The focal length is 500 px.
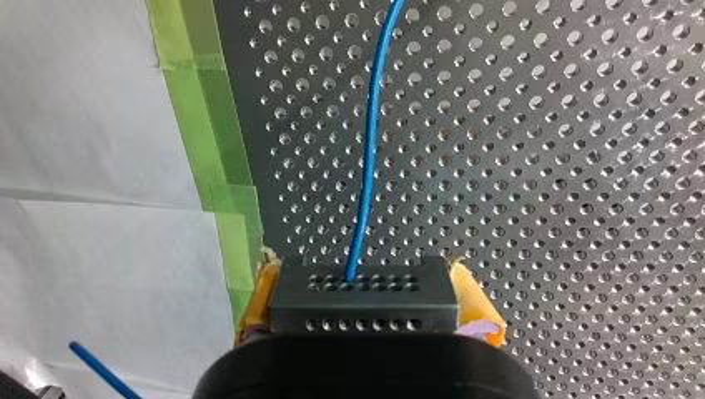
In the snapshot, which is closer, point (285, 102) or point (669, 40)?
point (669, 40)

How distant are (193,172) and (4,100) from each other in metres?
0.169

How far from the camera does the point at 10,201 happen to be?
45.9 centimetres

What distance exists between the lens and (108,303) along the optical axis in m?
0.517

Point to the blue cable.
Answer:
[371, 142]

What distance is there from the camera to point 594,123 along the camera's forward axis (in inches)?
13.22

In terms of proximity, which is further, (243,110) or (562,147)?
(243,110)

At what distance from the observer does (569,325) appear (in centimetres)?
41.8

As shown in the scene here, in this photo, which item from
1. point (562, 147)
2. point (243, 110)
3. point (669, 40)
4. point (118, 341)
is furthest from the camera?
point (118, 341)

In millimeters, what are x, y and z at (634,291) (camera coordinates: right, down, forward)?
(218, 61, 392)

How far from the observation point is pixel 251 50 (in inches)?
13.85

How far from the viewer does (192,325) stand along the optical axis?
50.5 cm

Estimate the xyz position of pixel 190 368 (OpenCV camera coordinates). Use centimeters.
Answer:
(-17.6, 16.6, 53.9)

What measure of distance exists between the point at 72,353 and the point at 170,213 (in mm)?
276

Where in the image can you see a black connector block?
[363,313]

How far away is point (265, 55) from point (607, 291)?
0.317 m

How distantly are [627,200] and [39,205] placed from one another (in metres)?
0.490

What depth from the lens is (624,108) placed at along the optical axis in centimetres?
32.8

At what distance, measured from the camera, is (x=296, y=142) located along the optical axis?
380 mm
